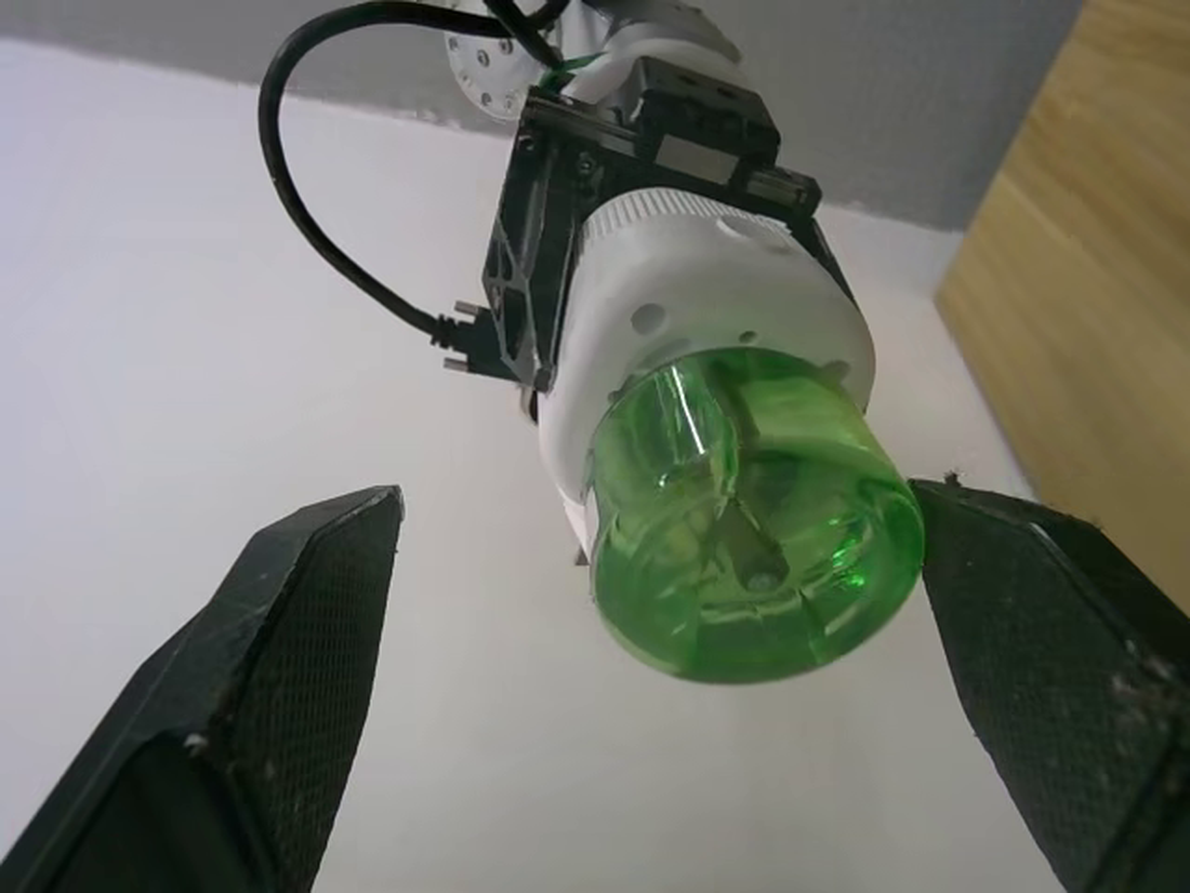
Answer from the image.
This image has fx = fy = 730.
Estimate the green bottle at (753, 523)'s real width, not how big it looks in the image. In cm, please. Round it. 4 centimetres
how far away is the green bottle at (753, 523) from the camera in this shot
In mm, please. 98 millimetres
